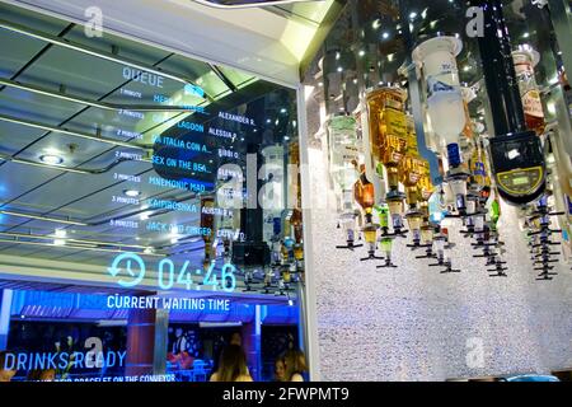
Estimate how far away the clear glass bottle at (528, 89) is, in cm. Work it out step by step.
Opposite edges: (523, 45), (540, 134)
True span: about 30.6 cm
Apparent span = sqrt((540 - 523)^2 + (134 - 45)^2) = 91 px
Focal length: about 470 px
Depth = focal length * true span / apparent span = 470 * 30.6 / 91 = 158.0 cm
